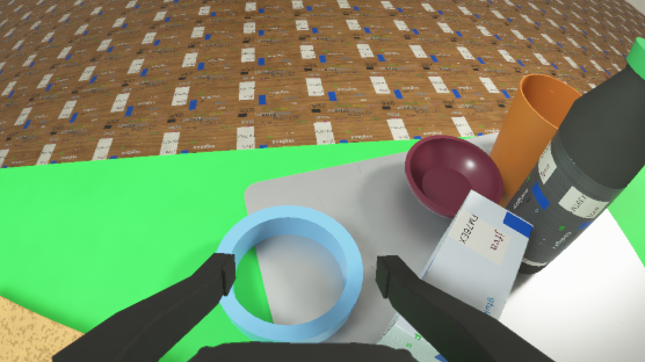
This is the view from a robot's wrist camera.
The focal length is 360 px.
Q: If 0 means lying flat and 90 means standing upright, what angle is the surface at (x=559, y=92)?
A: 88°.
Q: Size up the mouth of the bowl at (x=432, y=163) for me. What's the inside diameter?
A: 0.078 m.
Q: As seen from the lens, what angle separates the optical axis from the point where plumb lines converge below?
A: 38°.
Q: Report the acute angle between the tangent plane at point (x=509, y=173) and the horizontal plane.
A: 87°.
